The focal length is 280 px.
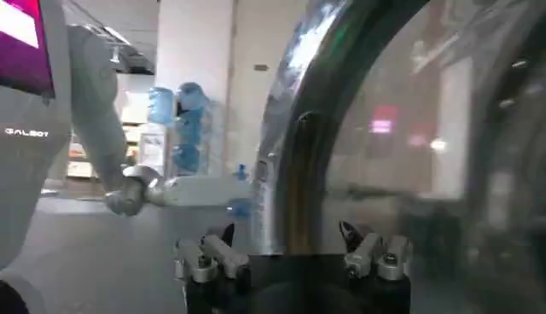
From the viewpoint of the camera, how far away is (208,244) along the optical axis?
0.146m

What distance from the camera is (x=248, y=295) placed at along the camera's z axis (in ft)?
0.403

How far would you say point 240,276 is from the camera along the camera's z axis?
0.426 feet

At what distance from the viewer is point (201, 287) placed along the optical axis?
4.85 inches
